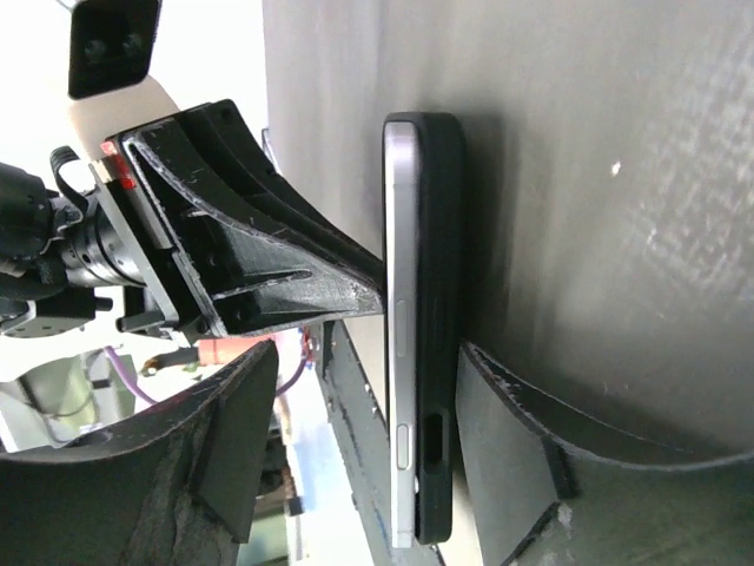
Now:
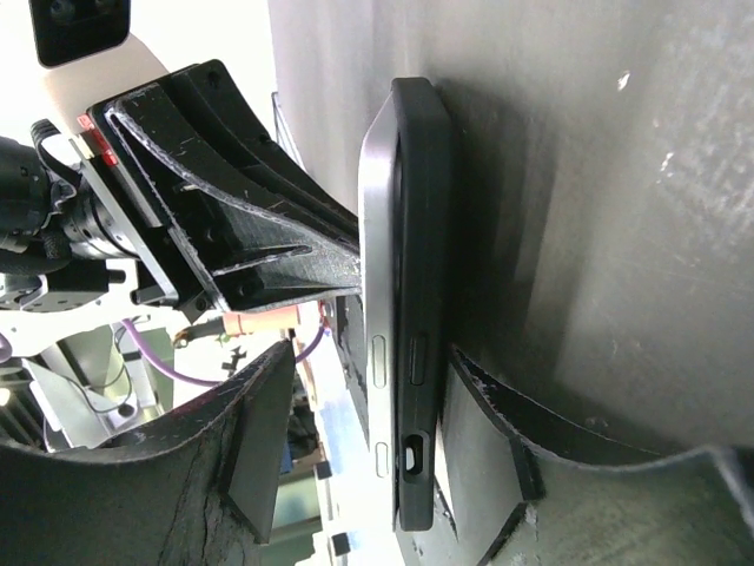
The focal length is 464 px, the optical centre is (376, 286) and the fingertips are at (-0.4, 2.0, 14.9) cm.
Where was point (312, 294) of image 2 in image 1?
[309, 317]
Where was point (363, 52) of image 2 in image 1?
[365, 103]
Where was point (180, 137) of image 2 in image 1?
[192, 167]
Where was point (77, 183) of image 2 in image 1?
[84, 209]
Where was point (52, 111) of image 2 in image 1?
[74, 138]
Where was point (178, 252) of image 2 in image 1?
[180, 276]
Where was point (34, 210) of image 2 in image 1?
[36, 237]
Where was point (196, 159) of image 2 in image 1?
[206, 187]
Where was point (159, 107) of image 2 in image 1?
[174, 139]
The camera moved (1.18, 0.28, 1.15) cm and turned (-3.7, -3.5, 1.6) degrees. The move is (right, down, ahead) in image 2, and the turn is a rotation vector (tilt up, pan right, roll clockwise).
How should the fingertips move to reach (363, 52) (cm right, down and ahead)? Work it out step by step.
Match in image 1: (365, 103)
Lens distortion: small
Corrected for the turn = (365, 103) rotated by (3.7, 3.5, -1.6) degrees = (388, 67)
Disparity in x = 388 − 363 = 25 px
Pixels from centre = 388 − 376 = 12 px
Depth = (focal length × move right − pixels from centre × move ahead) ÷ disparity = (464 × 1.18 − 12 × 1.15) ÷ 25 = (547.52 − 13.8) ÷ 25 = 533.72 ÷ 25 = 21.3 cm
Right of the camera = (x − centre x) × depth ÷ focal length = (363 − 376) × 21.3 ÷ 464 = -0.6 cm
Down from the camera = (y − centre y) × depth ÷ focal length = (52 − 286) × 21.3 ÷ 464 = -10.7 cm
From the fingertips = (right, down, depth) − fingertips = (-0.6, -10.7, 21.3) − (-0.4, 2.0, 14.9) = (-0.2, -12.7, 6.4) cm
Between the fingers? no
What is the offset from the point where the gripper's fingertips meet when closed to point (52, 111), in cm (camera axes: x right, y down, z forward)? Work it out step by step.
Match in image 1: (74, 138)
Lens distortion: small
Corrected for the turn = (74, 138) rotated by (3.7, 3.5, -1.6) degrees = (103, 119)
Disparity in x = 103 − 52 = 51 px
Pixels from centre = 103 − 376 = -273 px
Depth = (focal length × move right − pixels from centre × move ahead) ÷ disparity = (464 × 1.18 − (-273) × 1.15) ÷ 51 = (547.52 − (-313.95)) ÷ 51 = 861.47 ÷ 51 = 16.9 cm
Right of the camera ≈ -12.0 cm
Down from the camera ≈ -6.5 cm
From the fingertips = (right, down, depth) − fingertips = (-12.0, -6.5, 16.9) − (-0.4, 2.0, 14.9) = (-11.6, -8.5, 2.0) cm
Between the fingers? no
